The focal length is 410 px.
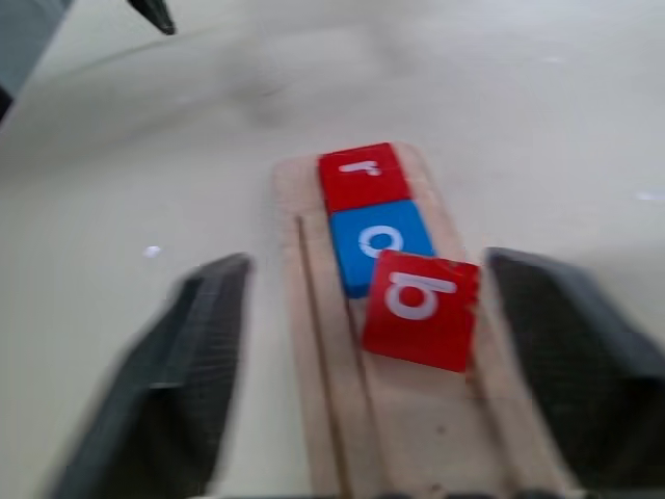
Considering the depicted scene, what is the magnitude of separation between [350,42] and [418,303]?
176mm

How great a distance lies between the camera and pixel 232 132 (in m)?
0.20

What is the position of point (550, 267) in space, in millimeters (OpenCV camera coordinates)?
(43, 4, 79)

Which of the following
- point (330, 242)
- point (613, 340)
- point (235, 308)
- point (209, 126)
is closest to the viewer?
point (613, 340)

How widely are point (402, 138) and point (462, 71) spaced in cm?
6.1

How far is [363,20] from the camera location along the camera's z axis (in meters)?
0.24

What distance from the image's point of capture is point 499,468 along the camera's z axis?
10.5 cm

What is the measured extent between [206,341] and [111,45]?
10.03 inches

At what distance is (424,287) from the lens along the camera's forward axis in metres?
0.12

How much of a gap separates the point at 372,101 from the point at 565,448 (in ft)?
0.56

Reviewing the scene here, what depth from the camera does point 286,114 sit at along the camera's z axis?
0.20 meters

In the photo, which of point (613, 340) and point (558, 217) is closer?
point (613, 340)

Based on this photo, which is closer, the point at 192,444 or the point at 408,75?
the point at 192,444

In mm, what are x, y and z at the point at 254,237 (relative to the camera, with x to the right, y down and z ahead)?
(-28, -5, 158)

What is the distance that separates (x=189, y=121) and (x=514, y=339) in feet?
0.59

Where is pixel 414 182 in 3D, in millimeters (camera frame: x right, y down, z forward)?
(34, -26, 158)

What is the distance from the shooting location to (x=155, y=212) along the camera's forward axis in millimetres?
169

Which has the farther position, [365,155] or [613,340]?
[365,155]

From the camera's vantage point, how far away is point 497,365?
119 mm

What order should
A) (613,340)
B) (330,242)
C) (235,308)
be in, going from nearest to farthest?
(613,340) < (235,308) < (330,242)

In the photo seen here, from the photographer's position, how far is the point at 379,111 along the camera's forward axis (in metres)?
0.20

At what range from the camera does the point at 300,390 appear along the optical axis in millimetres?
119
